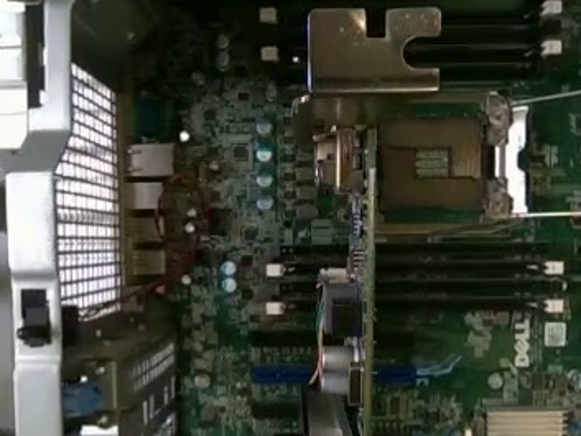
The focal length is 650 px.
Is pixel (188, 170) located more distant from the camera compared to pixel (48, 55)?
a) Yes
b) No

a

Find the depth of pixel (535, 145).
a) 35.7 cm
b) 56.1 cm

a

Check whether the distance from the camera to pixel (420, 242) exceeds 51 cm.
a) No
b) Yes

a

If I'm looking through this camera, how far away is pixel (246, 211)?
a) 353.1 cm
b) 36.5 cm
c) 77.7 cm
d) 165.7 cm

b

